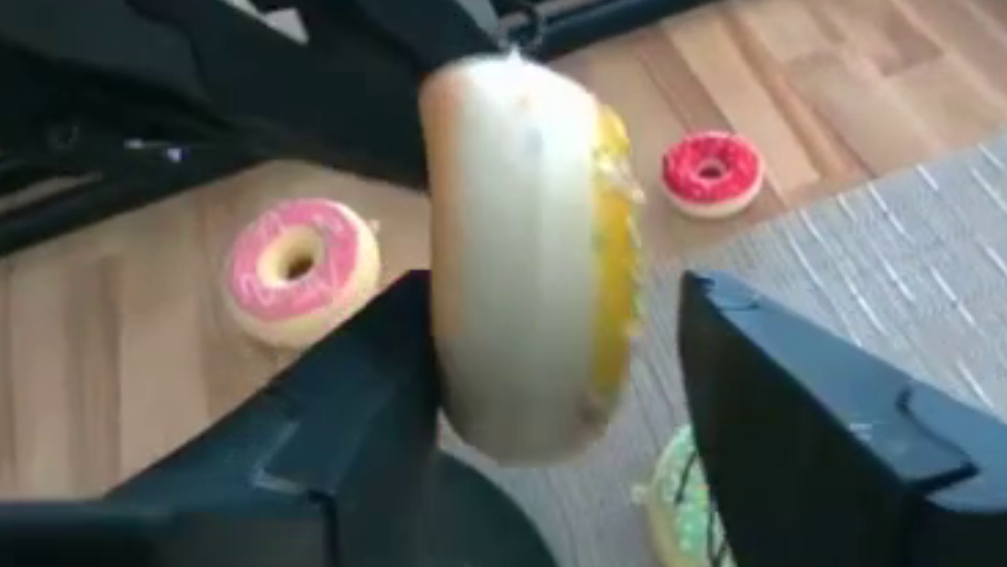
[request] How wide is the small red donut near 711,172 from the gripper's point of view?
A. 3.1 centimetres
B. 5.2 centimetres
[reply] B. 5.2 centimetres
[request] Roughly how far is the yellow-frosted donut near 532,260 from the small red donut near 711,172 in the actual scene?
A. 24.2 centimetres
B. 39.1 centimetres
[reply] B. 39.1 centimetres
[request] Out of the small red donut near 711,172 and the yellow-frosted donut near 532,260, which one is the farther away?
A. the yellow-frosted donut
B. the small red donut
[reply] B. the small red donut
